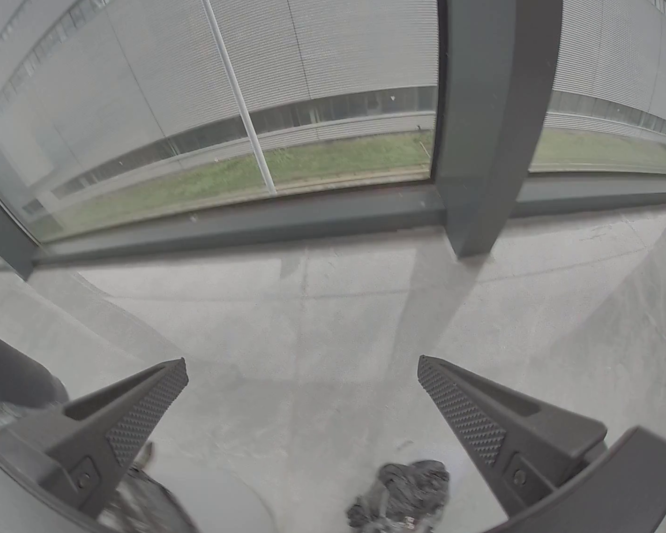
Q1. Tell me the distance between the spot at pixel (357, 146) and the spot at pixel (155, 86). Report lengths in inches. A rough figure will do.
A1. 15 in

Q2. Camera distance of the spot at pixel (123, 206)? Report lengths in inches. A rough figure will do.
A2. 19 in

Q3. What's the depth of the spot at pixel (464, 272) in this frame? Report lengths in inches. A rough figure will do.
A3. 15 in

